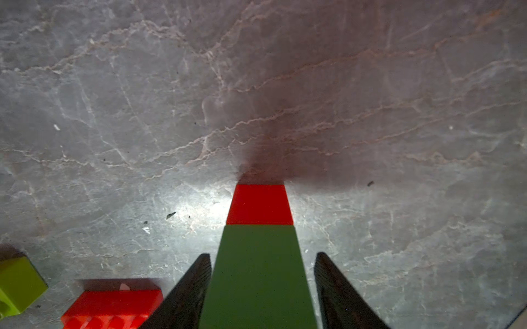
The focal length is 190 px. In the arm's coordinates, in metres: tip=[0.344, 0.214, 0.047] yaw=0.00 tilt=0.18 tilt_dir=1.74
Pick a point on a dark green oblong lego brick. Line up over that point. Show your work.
Dark green oblong lego brick: at (258, 295)
Spot straight below the gripper: (263, 222)
Offset right in the image ≈ -0.001 m
Offset up in the image ≈ 0.018 m (measured in the arm's xy plane; from this camera angle, the point appears below the landing spot)
Image right, in the arm's axes = (cos(yaw), sin(yaw)) = (cos(0.00), sin(0.00)) = (1.000, 0.000)
Image up, in the arm's axes = (-sin(yaw), cos(yaw)) = (0.000, 1.000)
Move = offset right · image right + offset up · image up = -0.001 · (1.000, 0.000) + 0.018 · (0.000, 1.000) = (-0.001, 0.018) m
Target = tip + move = (0.344, 0.214) + (-0.001, 0.018) = (0.343, 0.232) m
Length of the move = √((-0.001)² + 0.018²) = 0.018 m
Already lined up (within 0.02 m)? 0.018 < 0.02, so yes
